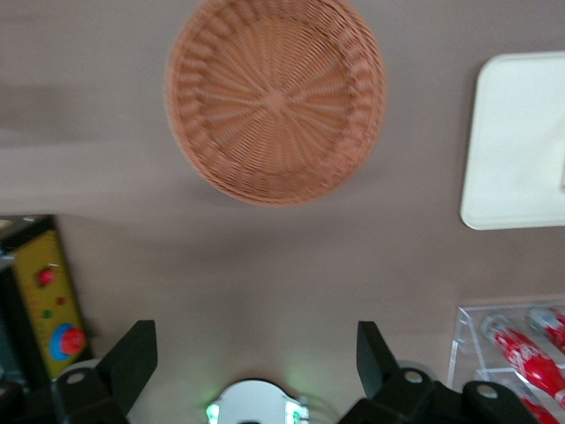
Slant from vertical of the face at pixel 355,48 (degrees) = 30
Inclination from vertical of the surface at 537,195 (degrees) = 90
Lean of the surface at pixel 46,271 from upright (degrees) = 4
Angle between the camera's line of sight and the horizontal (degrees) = 72
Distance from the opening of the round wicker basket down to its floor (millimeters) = 48
